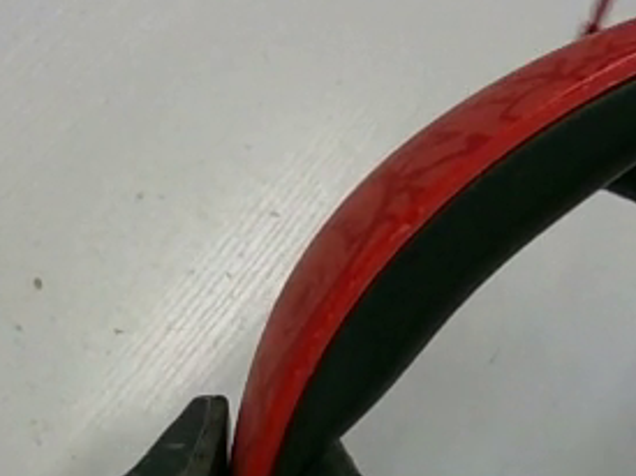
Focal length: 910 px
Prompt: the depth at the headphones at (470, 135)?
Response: 105 mm.

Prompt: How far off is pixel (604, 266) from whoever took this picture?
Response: 543 mm.

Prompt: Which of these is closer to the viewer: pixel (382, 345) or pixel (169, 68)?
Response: Pixel (382, 345).

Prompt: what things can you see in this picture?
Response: a curved glossy band with a dark inner side, a bit of thin cord at the top right, and dark gripper-like tips at the bottom, all over a pale speckled surface.

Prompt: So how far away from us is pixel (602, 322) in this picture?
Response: 532 mm.

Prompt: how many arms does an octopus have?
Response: an octopus has eight arms.

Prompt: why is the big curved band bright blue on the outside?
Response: it isn't blue, the outside of the band is red.

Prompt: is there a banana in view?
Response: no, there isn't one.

